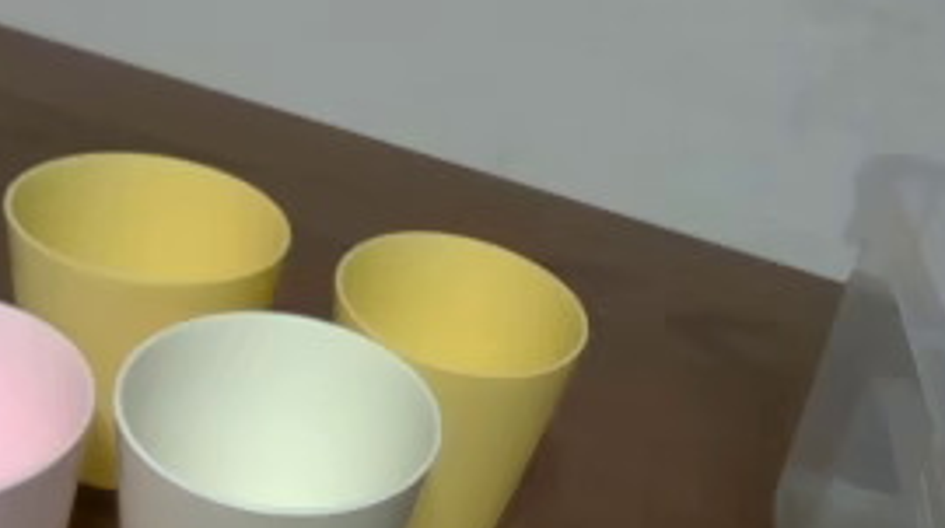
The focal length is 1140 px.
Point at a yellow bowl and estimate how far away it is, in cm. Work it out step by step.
Pixel: (470, 312)
Opposite edges: (442, 235), (508, 496)
Size in the image = √((508 − 442)² + (496 − 235)²) = 269 px
Real size ≈ 8.5 cm
Depth = focal length × real size ÷ size in the image = 1140 × 8.5 ÷ 269 = 36.0 cm
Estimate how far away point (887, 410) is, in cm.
28.6
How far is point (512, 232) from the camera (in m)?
0.59
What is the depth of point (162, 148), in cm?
55.8
